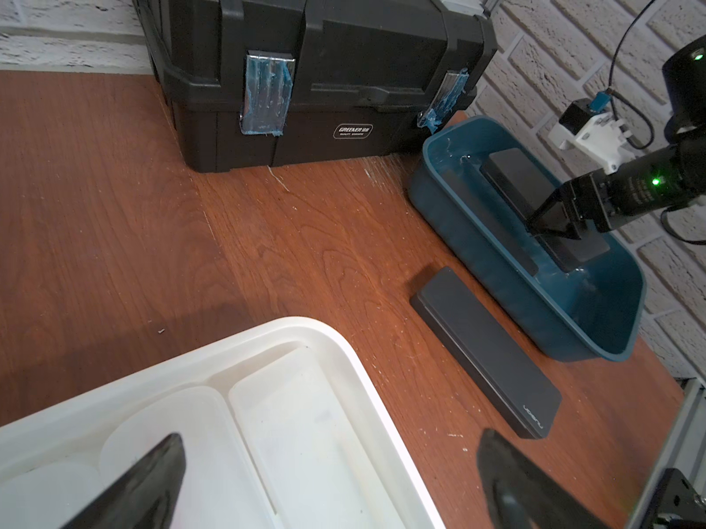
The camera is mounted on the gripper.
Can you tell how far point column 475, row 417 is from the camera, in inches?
13.1 in.
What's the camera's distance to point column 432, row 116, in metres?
0.414 m.
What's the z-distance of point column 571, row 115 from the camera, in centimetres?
39.9 cm.
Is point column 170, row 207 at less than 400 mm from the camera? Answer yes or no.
Yes.
